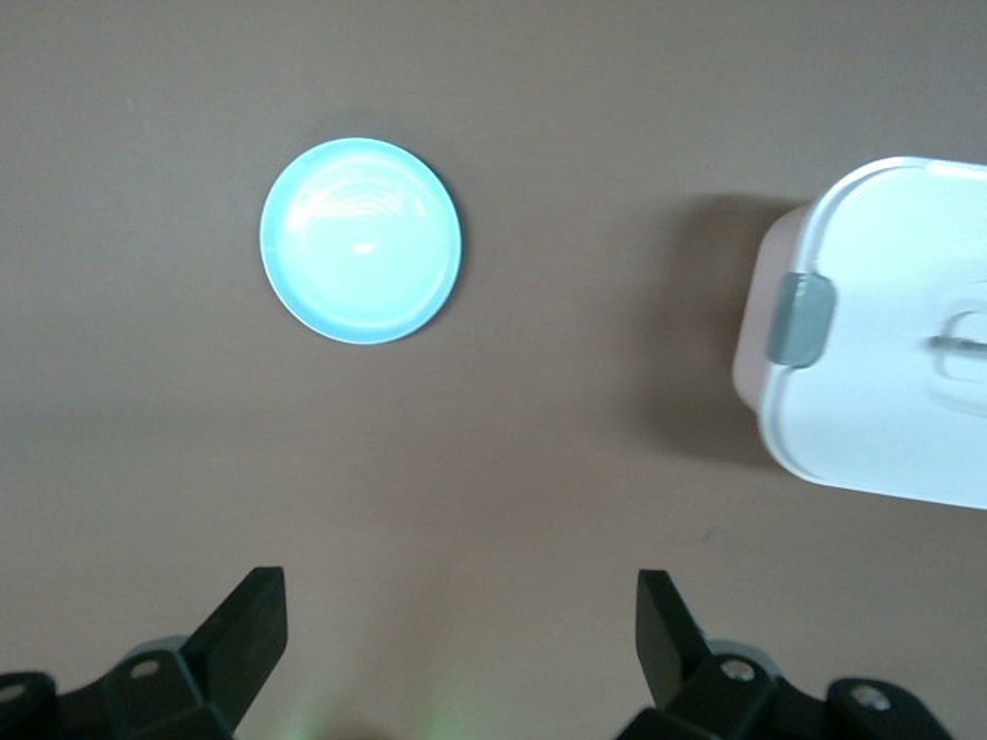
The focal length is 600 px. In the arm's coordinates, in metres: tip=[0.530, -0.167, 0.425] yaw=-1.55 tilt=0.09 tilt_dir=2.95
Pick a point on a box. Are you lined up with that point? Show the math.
Box: at (889, 353)
Going straight down, the gripper lands at: (496, 363)
Error right in the image ~ 0.284 m
Error up in the image ~ 0.027 m
Image right, in the arm's axes = (cos(yaw), sin(yaw)) = (cos(-1.55), sin(-1.55)) = (0.021, -1.000)
Image up, in the arm's axes = (-sin(yaw), cos(yaw)) = (1.000, 0.021)
Move = error right * image right + error up * image up = 0.284 * (0.021, -1.000) + 0.027 * (1.000, 0.021) = (0.033, -0.283) m
Goal = tip + move = (0.530, -0.167) + (0.033, -0.283) = (0.563, -0.450) m
Distance to move = sqrt(0.033**2 + (-0.283)**2) = 0.285 m
Lined up (within 0.02 m)? 0.285 >= 0.02, so no
